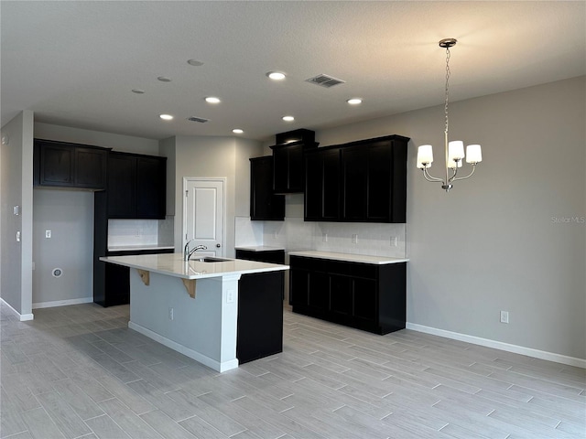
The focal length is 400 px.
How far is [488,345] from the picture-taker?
4.52 meters

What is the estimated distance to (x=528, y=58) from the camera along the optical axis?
11.5ft

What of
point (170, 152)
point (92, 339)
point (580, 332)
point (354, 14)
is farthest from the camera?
point (170, 152)

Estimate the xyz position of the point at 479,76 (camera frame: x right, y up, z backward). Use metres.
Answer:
(1.82, 1.40, -3.95)

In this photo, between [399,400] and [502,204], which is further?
[502,204]

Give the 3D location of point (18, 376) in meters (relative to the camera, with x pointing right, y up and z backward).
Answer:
(-2.41, -1.38, -3.56)

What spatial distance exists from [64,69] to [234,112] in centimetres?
213

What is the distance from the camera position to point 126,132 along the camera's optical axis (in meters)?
6.86

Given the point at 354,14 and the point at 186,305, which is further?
the point at 186,305

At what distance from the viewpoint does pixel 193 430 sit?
268 centimetres

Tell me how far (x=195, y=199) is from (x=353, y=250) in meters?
2.98

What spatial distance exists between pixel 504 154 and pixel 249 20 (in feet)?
10.3

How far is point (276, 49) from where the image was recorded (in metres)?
3.38

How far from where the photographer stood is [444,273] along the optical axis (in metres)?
4.92

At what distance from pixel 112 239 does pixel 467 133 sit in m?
5.75

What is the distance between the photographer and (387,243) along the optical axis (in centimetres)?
551

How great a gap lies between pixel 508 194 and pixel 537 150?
0.52m

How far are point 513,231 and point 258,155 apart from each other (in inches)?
181

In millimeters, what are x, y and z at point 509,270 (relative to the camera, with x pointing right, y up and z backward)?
(2340, -549, -4371)

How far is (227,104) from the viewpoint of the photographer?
5.11 metres

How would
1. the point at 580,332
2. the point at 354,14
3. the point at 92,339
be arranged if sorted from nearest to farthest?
1. the point at 354,14
2. the point at 580,332
3. the point at 92,339

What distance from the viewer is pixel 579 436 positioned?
2660 millimetres

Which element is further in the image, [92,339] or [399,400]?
[92,339]
